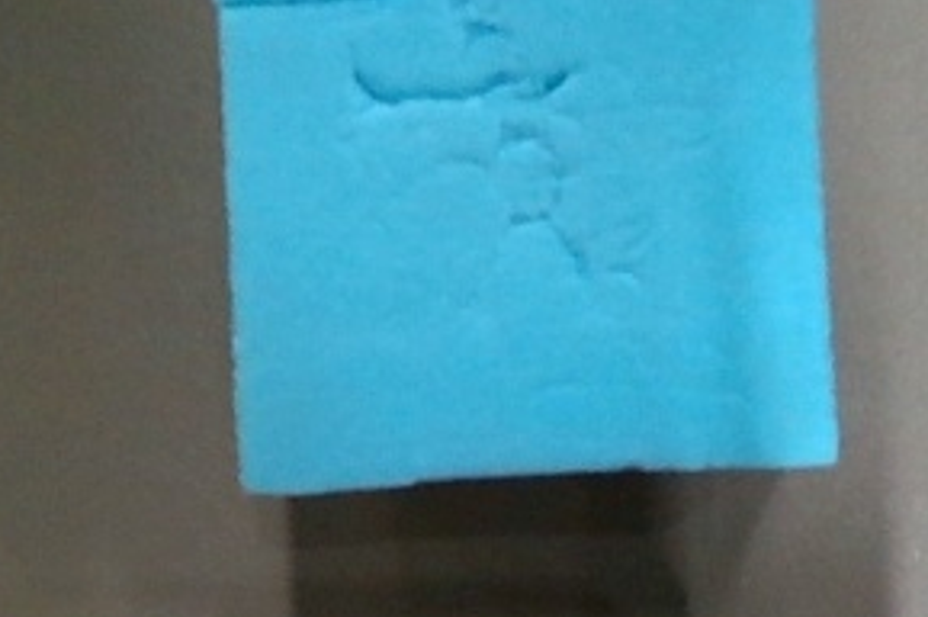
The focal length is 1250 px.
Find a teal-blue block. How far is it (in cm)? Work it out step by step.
Pixel: (521, 136)
Opposite edges: (230, 204), (817, 171)
Apparent size = √((817 − 230)² + (204 − 171)²) = 588 px
Actual size ≈ 5.9 cm
Distance from the camera = focal length × actual size / apparent size = 1250 × 5.9 / 588 = 12.5 cm
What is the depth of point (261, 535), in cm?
19.0
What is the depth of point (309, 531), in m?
0.188
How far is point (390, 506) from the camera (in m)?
0.186
